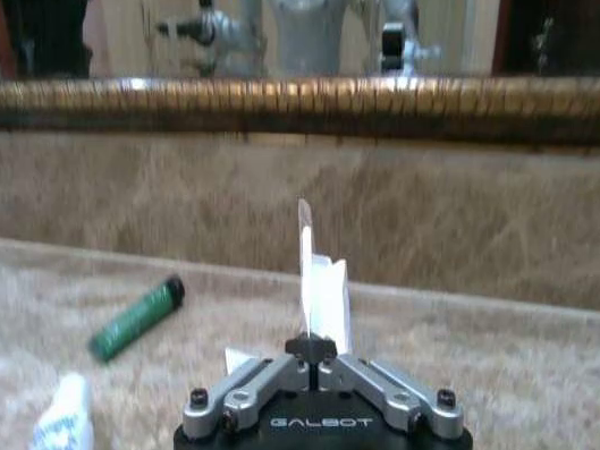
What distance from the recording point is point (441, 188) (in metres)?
0.386

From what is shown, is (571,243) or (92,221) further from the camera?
(92,221)

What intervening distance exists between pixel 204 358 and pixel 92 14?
84.48 inches

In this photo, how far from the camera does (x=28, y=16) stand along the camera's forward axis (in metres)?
1.358

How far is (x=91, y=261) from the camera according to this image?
498 mm

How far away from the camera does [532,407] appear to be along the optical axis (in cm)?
29.0

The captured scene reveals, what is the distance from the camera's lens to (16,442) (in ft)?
0.895

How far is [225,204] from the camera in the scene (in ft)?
1.475

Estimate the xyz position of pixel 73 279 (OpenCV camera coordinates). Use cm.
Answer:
(-29.2, 5.3, 46.5)

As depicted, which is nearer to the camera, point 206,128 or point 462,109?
point 462,109

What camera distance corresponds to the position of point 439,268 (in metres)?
0.403

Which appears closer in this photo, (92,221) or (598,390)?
(598,390)

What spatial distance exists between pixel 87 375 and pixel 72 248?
0.251 metres

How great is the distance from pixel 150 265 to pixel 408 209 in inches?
13.01

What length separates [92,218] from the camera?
1.647 feet

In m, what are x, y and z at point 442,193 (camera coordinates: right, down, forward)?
(0.148, -0.025, 0.387)

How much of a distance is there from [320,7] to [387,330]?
927 mm
